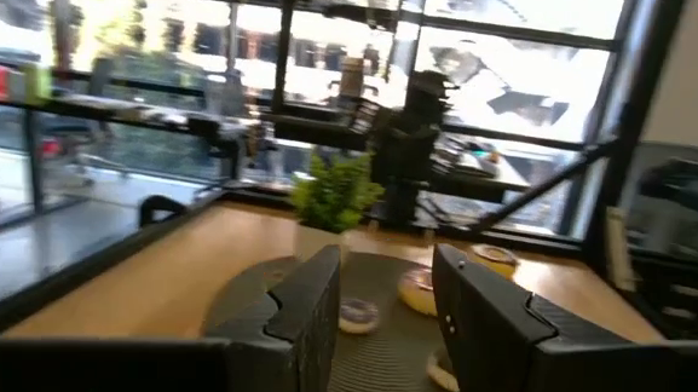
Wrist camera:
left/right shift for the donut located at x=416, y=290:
Right 0.066 m
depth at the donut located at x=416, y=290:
0.484 m
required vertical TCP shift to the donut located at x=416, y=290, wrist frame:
Down 0.221 m
